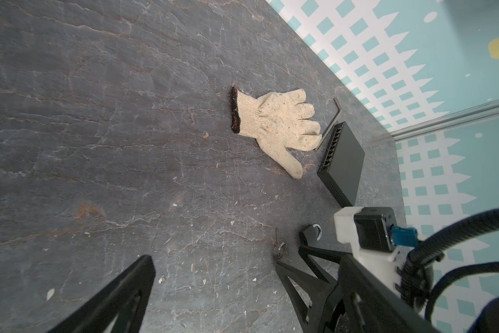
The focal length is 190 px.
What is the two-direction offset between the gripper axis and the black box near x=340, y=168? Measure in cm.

right by 19.9 cm and down by 9.5 cm

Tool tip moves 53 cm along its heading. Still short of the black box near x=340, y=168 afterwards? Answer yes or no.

no

